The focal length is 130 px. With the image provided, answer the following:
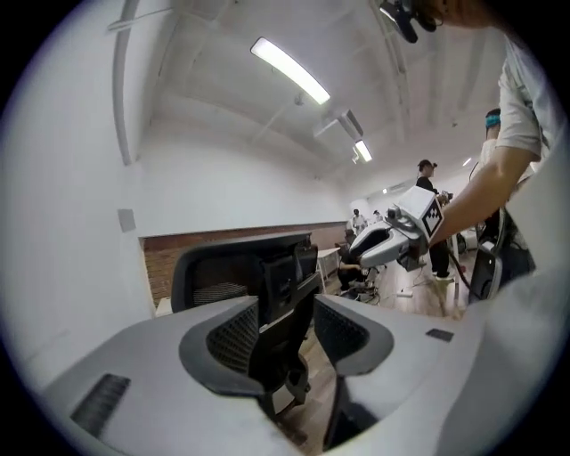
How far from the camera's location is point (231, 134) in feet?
7.21

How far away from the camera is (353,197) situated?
5.12 metres

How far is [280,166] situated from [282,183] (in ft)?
1.63

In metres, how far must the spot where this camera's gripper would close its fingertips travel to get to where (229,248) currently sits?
0.13

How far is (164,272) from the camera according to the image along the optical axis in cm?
121.2

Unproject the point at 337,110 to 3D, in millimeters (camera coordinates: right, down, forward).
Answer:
(929, -2131, 1876)

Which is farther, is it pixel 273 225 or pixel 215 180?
pixel 273 225

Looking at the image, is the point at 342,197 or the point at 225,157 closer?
the point at 225,157

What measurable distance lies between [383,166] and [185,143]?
19.381 ft

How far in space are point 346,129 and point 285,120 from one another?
125.7 centimetres

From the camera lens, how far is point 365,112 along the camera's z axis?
241.0cm

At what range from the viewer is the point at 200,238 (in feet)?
5.33

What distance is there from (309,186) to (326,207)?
93.6cm

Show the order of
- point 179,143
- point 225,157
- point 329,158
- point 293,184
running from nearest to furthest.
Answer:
point 179,143, point 225,157, point 293,184, point 329,158

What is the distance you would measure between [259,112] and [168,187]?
208.2 cm

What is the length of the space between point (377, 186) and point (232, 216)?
5.13m

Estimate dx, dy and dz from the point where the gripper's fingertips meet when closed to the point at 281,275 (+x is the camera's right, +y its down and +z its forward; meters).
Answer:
(-0.017, 0.034, 0.131)

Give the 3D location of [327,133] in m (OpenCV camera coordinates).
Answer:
(0.787, -1.847, 2.217)

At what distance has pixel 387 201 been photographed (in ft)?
15.26

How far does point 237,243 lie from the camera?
201mm

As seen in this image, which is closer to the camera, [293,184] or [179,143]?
[179,143]

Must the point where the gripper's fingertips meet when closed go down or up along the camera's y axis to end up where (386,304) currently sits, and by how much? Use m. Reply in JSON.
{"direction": "down", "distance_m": 1.030}

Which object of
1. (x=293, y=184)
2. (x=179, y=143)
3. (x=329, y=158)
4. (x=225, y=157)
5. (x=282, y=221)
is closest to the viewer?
(x=179, y=143)

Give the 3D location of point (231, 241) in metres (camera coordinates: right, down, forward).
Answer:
(-0.087, 0.021, 0.200)

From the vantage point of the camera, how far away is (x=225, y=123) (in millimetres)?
1922

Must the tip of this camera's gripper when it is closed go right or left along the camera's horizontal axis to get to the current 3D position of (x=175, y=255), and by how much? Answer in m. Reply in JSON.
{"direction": "left", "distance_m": 1.365}

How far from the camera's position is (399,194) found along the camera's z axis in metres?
4.33
